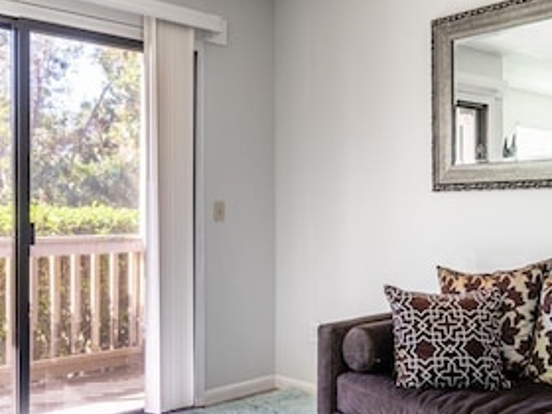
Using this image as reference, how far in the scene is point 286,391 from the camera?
4170 millimetres

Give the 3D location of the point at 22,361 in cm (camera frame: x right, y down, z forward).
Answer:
(-122, 76, 333)

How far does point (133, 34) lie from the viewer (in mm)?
3752

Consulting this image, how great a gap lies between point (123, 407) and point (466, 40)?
2671 millimetres

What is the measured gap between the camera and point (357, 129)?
385cm

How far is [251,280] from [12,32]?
6.28 feet

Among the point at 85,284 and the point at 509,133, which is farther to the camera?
the point at 85,284

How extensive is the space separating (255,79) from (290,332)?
5.33 ft

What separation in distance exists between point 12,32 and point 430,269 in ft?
7.80

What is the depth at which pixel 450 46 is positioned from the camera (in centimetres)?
334

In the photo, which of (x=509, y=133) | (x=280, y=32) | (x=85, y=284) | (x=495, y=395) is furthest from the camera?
(x=280, y=32)

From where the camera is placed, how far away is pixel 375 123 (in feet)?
12.3

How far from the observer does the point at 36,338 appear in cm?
348

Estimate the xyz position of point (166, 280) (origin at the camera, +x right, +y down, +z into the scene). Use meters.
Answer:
(-0.60, 0.42, 3.74)

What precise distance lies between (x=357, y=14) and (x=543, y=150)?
4.74 feet

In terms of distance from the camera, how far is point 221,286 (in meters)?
4.09

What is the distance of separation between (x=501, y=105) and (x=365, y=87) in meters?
0.90

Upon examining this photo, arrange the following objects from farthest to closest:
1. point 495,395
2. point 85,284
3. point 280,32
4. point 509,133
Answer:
point 280,32 → point 85,284 → point 509,133 → point 495,395

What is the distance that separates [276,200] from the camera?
4.37 m

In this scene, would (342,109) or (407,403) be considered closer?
(407,403)

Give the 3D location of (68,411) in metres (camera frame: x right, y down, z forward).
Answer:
(-1.10, 1.09, 3.59)

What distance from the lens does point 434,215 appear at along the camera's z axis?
135 inches

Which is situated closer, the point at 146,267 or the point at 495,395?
the point at 495,395
